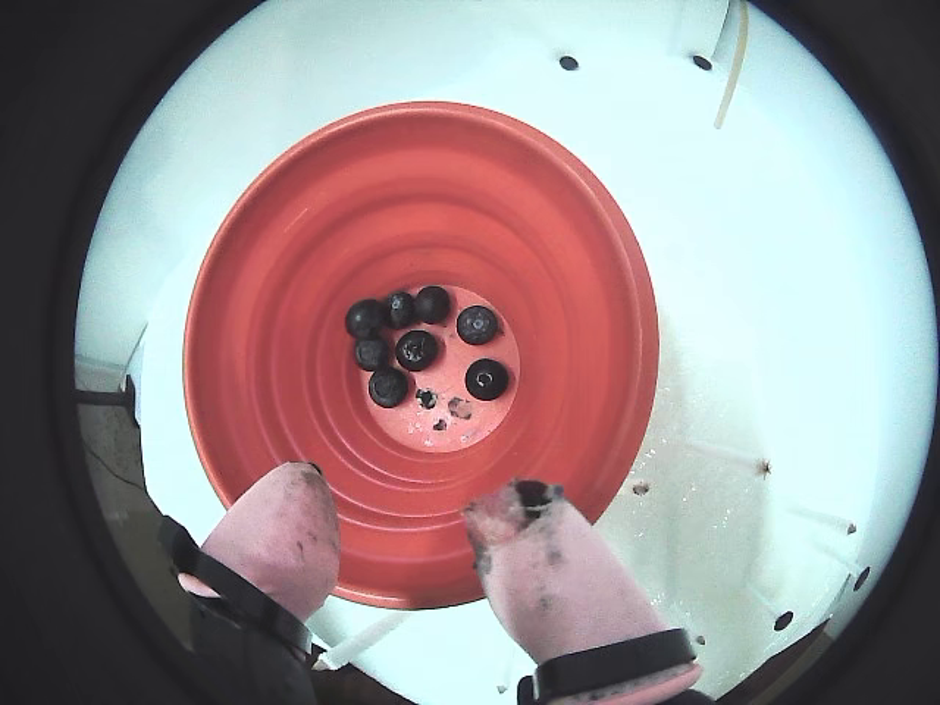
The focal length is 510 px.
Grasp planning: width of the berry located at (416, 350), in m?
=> ~0.018 meters
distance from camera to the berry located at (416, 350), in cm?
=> ~21.2 centimeters
